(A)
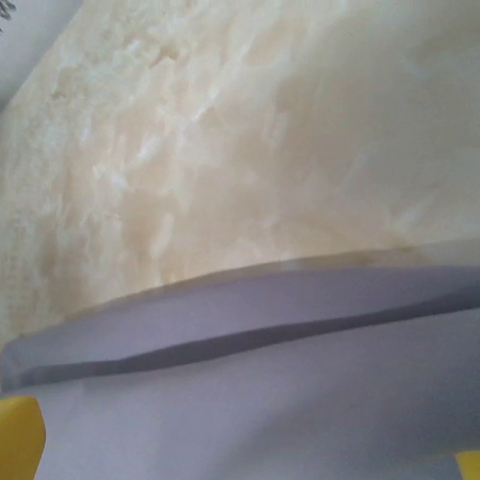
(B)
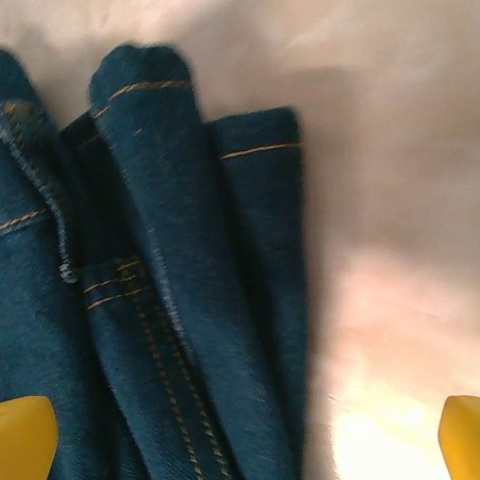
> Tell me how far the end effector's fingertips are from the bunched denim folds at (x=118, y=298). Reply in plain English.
The straight-line distance between the gripper tips and the bunched denim folds at (x=118, y=298) is 3.0 in.
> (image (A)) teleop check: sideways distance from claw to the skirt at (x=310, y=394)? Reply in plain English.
To line the gripper up with the skirt at (x=310, y=394), it needs to move 0.8 in right.
